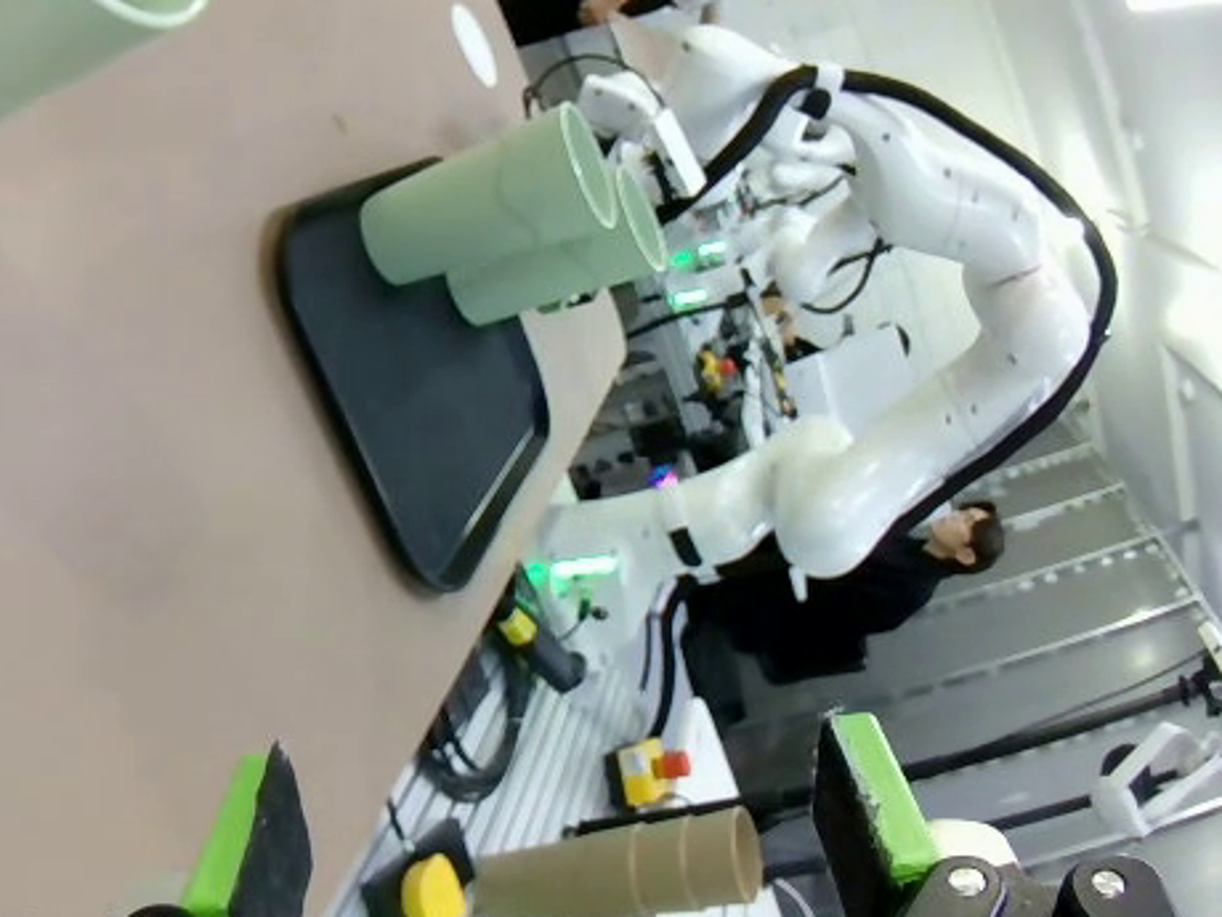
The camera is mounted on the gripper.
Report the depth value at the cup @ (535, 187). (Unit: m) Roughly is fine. Close to 0.59 m.
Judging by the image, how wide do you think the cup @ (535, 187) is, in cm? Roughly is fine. Close to 7 cm.
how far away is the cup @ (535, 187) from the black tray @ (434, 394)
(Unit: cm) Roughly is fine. Roughly 17 cm in a straight line.
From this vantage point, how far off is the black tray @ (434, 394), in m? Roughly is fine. Roughly 0.69 m.
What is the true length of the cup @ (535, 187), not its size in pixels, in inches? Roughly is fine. It measures roughly 7 in.
